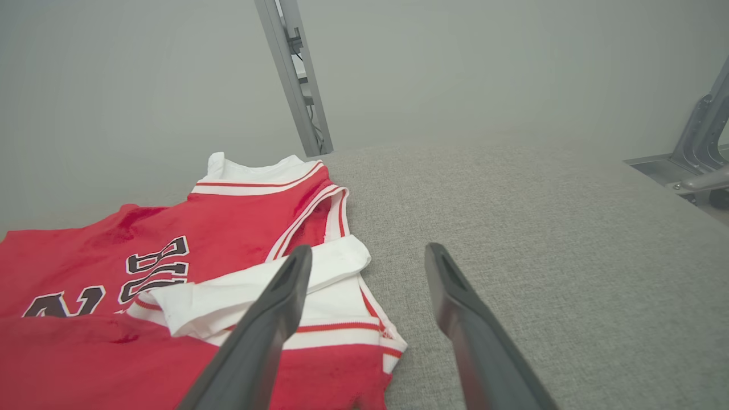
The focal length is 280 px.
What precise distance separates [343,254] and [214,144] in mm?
602

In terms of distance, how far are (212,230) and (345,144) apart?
1.590ft

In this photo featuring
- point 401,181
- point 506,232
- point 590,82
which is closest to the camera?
point 506,232

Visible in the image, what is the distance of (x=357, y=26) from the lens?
1.827ft

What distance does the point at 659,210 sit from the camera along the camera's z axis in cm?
20.5

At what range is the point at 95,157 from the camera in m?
0.645

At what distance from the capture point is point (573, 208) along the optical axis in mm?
223

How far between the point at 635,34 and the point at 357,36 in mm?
596

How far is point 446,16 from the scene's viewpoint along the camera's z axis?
1.809 feet

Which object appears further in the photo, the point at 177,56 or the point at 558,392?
the point at 177,56

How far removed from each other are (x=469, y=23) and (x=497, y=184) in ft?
1.513

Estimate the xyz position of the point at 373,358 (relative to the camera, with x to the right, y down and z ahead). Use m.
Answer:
(0.005, 0.071, 0.128)

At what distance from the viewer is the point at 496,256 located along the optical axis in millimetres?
191

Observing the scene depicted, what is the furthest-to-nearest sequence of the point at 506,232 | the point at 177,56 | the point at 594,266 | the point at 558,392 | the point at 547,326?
the point at 177,56 > the point at 506,232 > the point at 594,266 > the point at 547,326 > the point at 558,392

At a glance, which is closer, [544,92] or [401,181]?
[401,181]

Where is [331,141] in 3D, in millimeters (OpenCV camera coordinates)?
(-79, -152, 694)

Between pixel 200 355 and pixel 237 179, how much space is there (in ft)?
0.698

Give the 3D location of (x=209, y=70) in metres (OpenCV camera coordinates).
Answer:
(-0.318, -0.275, 0.574)

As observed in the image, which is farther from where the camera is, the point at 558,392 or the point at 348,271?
the point at 348,271

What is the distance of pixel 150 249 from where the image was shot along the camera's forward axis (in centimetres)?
25.2

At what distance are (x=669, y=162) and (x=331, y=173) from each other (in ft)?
3.269

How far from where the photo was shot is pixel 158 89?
0.582 metres

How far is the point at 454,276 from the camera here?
0.089 meters
